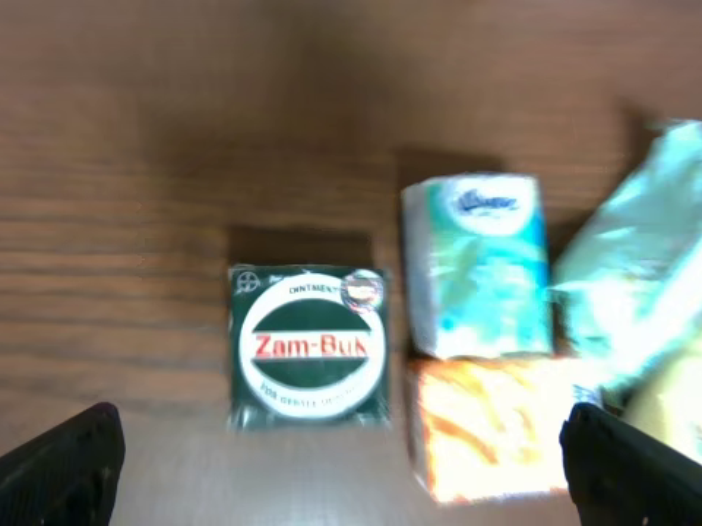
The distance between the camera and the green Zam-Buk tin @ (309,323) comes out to 18.4cm.
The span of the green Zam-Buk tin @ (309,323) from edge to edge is 5.9cm.
